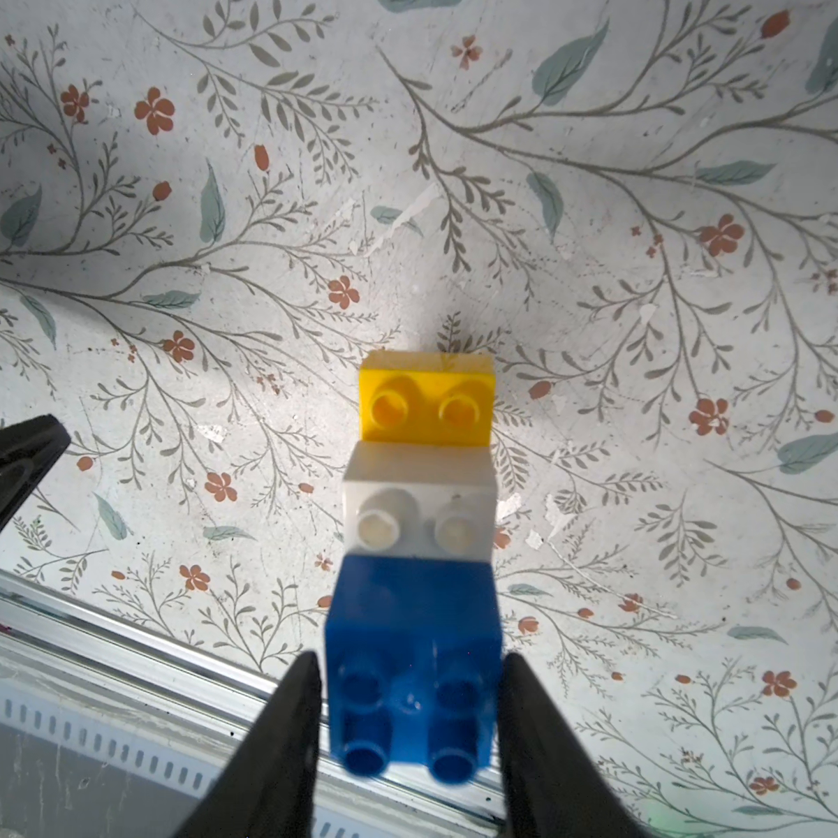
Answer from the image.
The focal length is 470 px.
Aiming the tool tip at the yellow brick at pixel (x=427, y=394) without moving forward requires 0.2 cm to the right and 3.8 cm up.
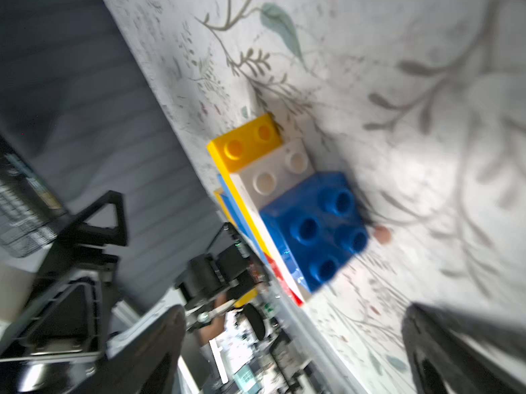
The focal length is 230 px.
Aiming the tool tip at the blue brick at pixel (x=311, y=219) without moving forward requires 0.5 cm to the right and 4.2 cm up.
